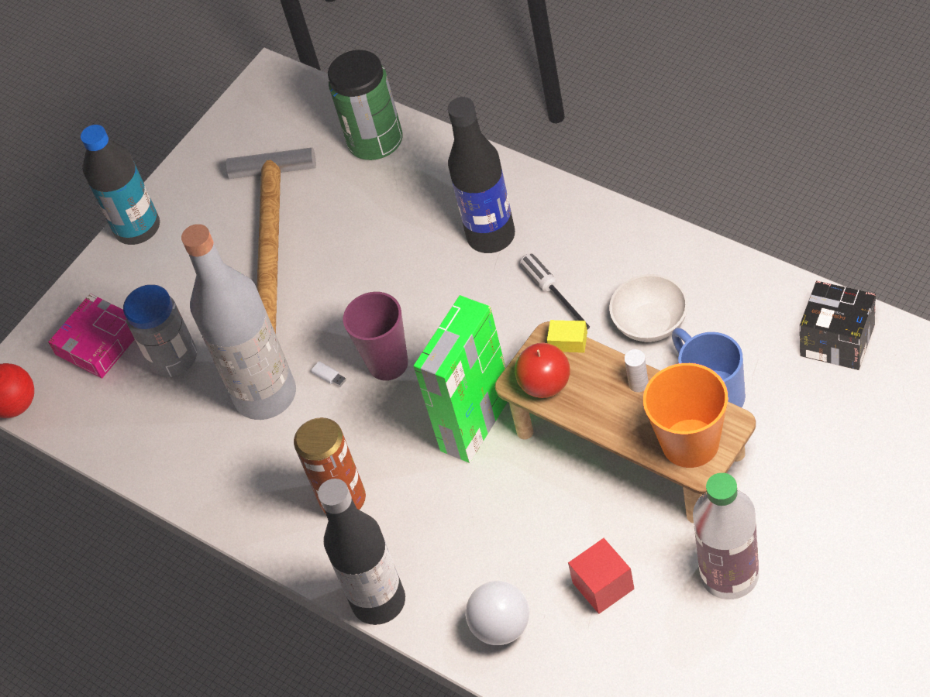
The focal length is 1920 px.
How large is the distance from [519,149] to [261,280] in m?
1.031

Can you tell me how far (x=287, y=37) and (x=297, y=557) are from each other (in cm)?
159.3

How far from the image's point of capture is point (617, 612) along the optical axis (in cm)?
201.4

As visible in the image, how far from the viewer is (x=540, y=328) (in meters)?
2.134

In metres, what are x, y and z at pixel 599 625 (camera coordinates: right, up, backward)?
(0.141, -0.290, -2.009)

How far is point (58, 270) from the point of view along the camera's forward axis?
10.682 ft

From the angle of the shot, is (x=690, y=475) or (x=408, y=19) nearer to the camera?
(x=690, y=475)

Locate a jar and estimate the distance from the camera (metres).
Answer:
[364, 104], 2.333 metres

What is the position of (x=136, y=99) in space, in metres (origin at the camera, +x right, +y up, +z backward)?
(-0.592, 0.448, -3.457)

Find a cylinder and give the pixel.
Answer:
(636, 370)

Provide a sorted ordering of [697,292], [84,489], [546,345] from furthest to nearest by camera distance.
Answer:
[84,489] > [697,292] > [546,345]

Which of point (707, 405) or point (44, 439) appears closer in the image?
point (707, 405)

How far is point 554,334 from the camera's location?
2.101m

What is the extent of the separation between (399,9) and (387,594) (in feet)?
5.614

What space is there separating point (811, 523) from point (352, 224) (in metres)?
0.693

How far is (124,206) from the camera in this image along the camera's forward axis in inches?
92.35

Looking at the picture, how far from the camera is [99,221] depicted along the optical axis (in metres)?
3.304

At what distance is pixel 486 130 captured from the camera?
3.285 metres

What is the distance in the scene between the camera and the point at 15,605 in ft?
9.494
